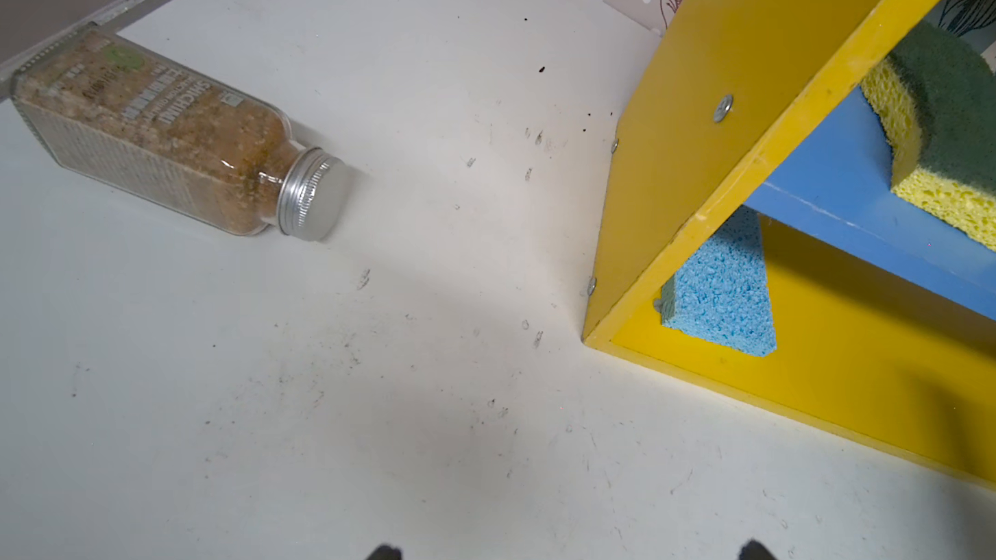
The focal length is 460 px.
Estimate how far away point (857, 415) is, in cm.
31.3
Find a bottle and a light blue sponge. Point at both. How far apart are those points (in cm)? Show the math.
Bottle: pixel (137, 122), depth ≈ 19.1 cm
Light blue sponge: pixel (713, 296), depth ≈ 29.5 cm
Difference in the image plane ≈ 27.9 cm
Depth difference = 29.5 - 19.1 = 10.4 cm
Straight-line distance = √(difference in the image plane² + depth difference²) = √(27.9² + 10.4²) = 29.8 cm
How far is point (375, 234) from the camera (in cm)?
26.2
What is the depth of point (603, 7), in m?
0.463
